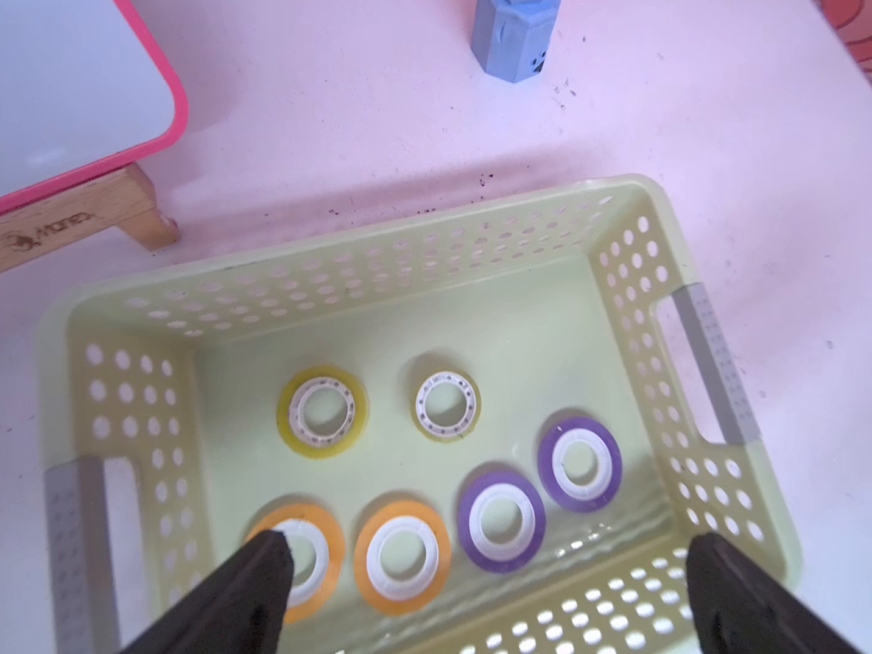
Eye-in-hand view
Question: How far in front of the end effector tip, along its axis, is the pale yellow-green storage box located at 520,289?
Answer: 20.5cm

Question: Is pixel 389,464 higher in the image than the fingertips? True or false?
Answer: True

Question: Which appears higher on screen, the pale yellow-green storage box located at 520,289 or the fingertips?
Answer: The pale yellow-green storage box located at 520,289

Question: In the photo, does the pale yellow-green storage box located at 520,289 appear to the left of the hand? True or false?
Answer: False

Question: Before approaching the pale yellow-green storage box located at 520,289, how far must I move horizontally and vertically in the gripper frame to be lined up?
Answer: Right: 2.0cm, then down: 2.0cm

